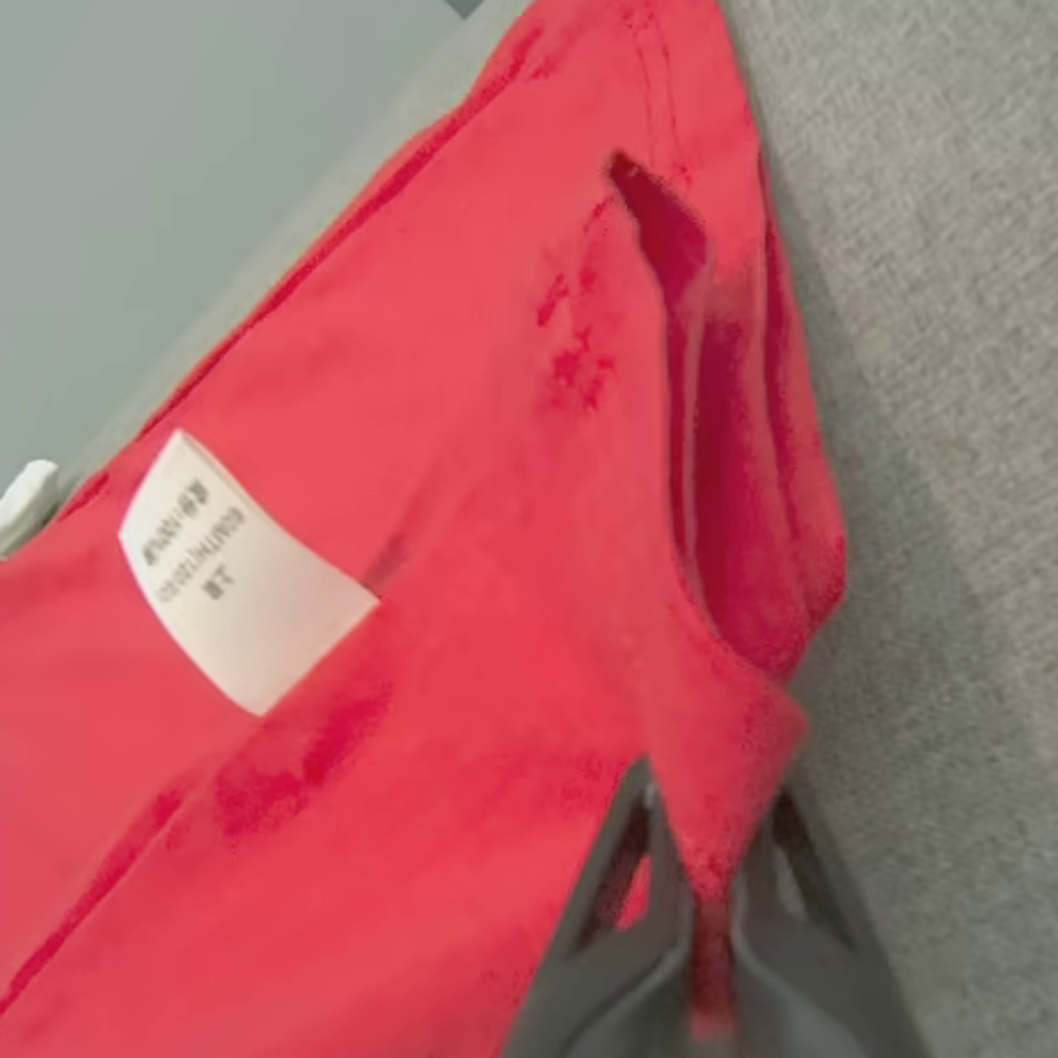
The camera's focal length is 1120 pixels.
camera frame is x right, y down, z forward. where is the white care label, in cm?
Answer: (-5.2, -1.0, 14.3)
